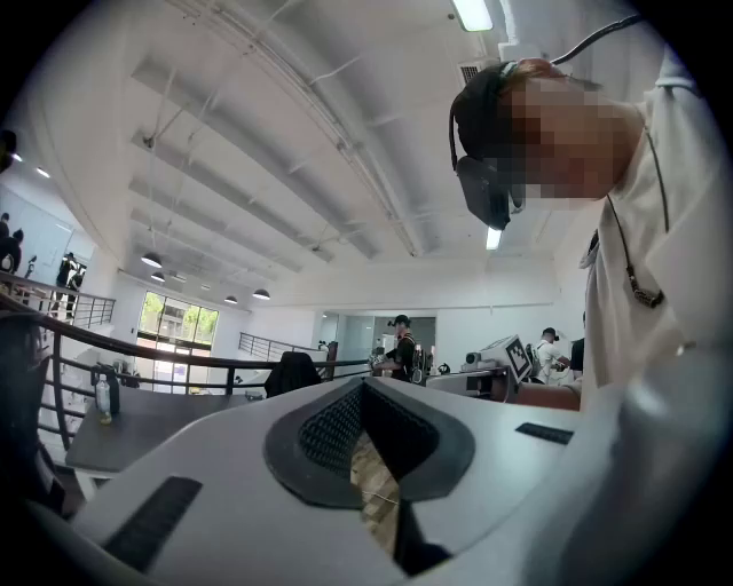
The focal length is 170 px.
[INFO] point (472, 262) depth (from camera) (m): 3.0
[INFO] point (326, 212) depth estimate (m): 2.8
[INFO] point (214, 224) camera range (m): 3.2
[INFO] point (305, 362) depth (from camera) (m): 1.5
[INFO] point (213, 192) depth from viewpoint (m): 2.4
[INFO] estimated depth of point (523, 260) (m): 2.5
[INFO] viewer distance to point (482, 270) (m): 2.9
